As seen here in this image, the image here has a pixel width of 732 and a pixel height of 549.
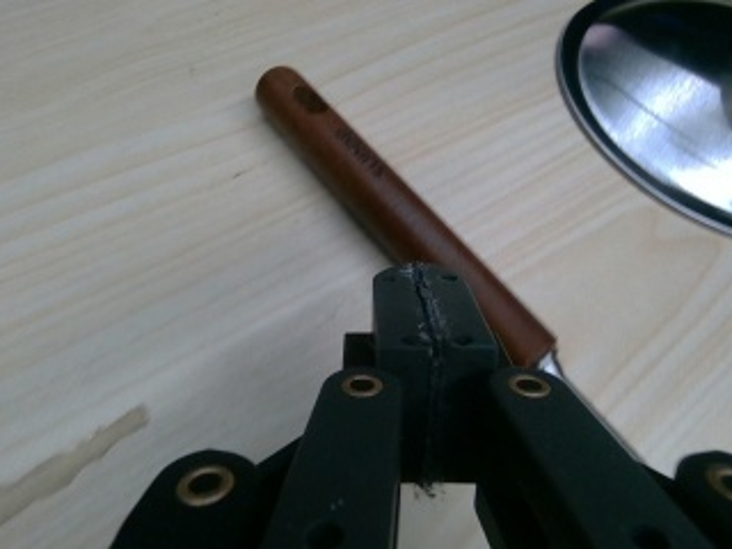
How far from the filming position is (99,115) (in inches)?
6.86

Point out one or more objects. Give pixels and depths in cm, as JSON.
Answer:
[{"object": "brown wooden handle", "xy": [390, 207], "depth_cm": 14.8}]

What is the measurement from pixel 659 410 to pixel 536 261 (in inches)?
2.18

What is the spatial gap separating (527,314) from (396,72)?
11.6 centimetres

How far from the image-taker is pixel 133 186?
161 mm

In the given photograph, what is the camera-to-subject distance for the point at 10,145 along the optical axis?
0.165 meters

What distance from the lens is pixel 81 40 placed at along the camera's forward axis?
19.2 centimetres

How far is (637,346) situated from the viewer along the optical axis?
148 millimetres

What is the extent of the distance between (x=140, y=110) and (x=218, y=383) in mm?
106

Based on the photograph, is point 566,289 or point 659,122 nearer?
point 566,289

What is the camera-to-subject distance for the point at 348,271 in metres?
0.152

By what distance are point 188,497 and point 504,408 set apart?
0.133 feet

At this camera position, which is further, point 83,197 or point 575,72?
point 575,72

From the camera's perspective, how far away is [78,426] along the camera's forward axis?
124 mm

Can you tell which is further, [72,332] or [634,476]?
[72,332]

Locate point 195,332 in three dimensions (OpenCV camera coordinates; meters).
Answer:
(-0.047, 0.016, 0.139)

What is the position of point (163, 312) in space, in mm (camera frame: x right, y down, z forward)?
(-57, 11, 141)

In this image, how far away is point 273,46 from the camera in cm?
19.7
